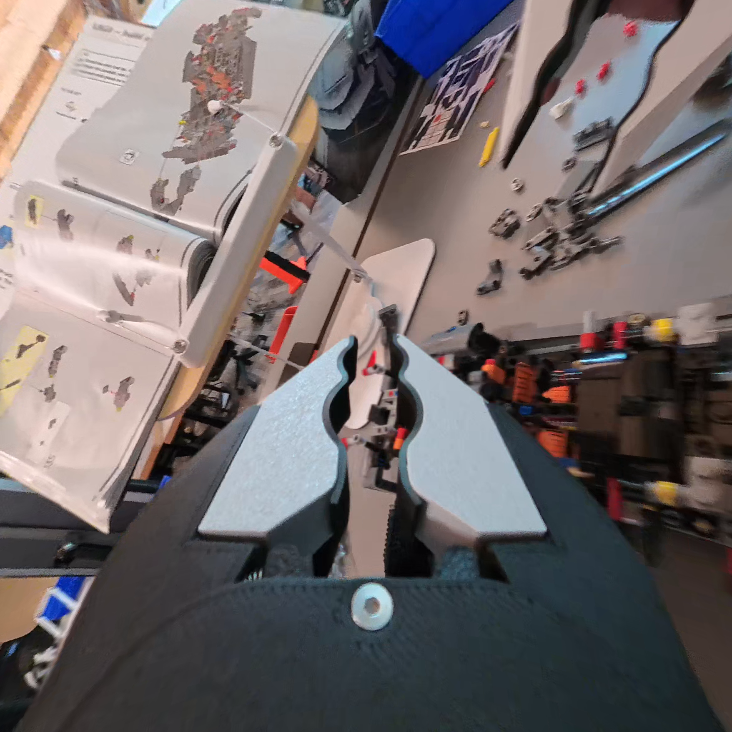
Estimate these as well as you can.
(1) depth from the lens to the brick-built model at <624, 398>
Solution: 13.2 centimetres
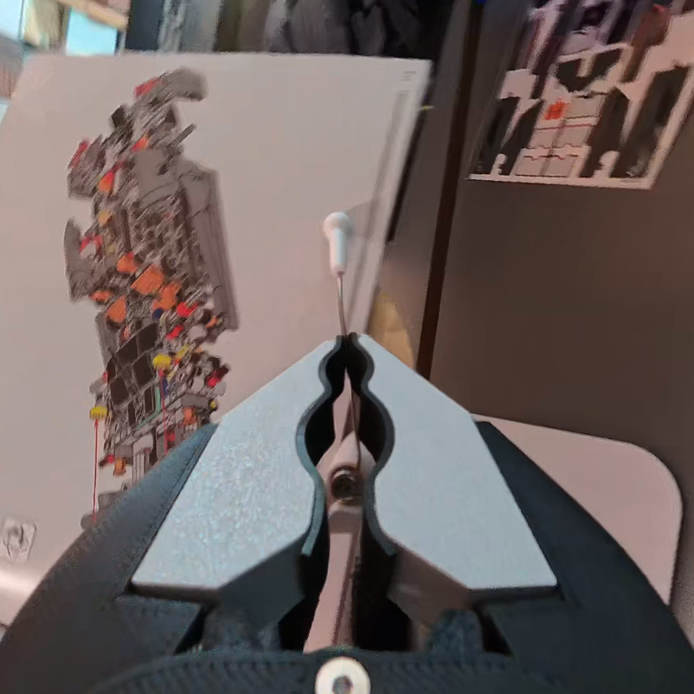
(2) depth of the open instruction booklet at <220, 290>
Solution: 17.4 centimetres
